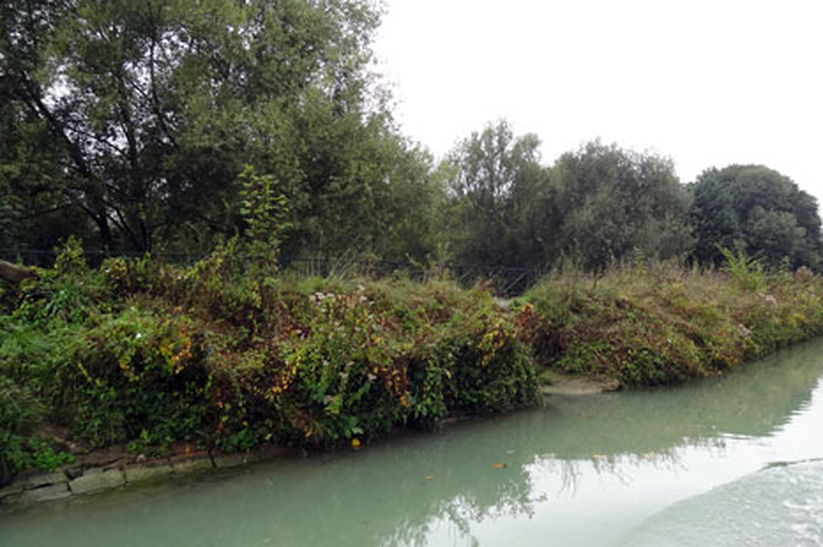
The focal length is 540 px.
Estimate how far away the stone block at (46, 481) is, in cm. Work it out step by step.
Edges: (25, 485), (65, 475)
True size: about 35.3 cm
Size in the image = sqrt((65 - 25)^2 + (485 - 475)^2) = 41 px
Depth = focal length * true size / size in the image = 540 * 35.3 / 41 = 464.9 cm
